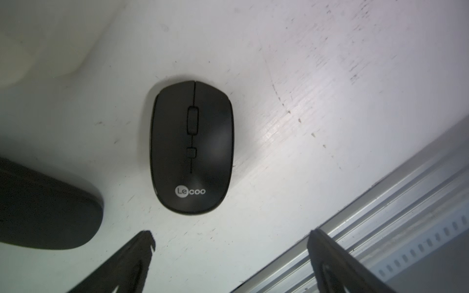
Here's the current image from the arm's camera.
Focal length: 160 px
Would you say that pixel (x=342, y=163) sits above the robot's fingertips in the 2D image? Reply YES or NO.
YES
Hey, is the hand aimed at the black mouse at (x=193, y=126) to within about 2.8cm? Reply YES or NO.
NO
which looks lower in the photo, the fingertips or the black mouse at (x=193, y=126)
the fingertips
